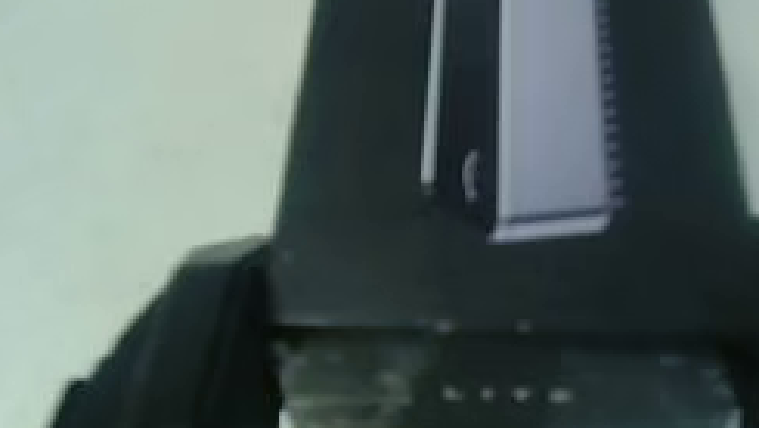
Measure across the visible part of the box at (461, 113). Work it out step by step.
Physical size ≈ 5.3 cm
Opposite edges: (299, 107), (729, 125)
Apparent size = √((729 - 299)² + (125 - 107)²) = 430 px
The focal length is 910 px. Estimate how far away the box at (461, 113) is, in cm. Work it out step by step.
Distance from the camera = focal length × physical size / apparent size = 910 × 5.3 / 430 = 11.2 cm
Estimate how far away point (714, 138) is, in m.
0.112
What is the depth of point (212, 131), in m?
0.184
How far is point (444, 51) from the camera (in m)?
0.120
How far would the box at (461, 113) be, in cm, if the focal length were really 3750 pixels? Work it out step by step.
Distance from the camera = focal length × physical size / apparent size = 3750 × 5.3 / 430 = 46.2 cm
